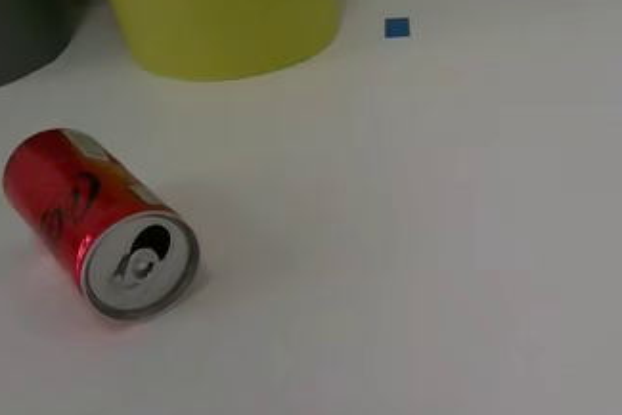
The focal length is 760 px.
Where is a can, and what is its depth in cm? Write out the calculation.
Location: (98, 224)
Endpoints: (58, 261), (138, 182)
Size in the image = √((138 - 58)² + (261 - 182)²) = 112 px
Actual size ≈ 4.7 cm
Distance from the camera = focal length × actual size / size in the image = 760 × 4.7 / 112 = 31.9 cm
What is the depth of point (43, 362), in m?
0.313
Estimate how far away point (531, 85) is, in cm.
49.5
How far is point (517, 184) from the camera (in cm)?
40.3
